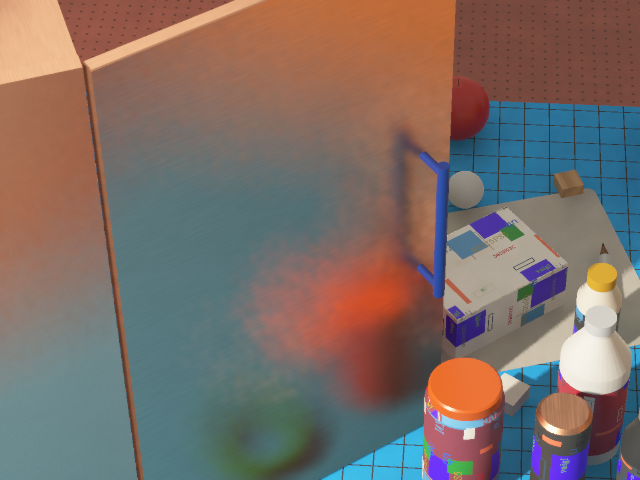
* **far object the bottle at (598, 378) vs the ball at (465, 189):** the ball
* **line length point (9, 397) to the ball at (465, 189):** 2 ft
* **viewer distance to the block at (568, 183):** 7 ft
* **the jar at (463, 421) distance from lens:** 6 ft
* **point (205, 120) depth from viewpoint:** 5 ft
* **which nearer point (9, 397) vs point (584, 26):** point (9, 397)
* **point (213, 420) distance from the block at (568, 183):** 2 ft
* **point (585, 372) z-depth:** 6 ft
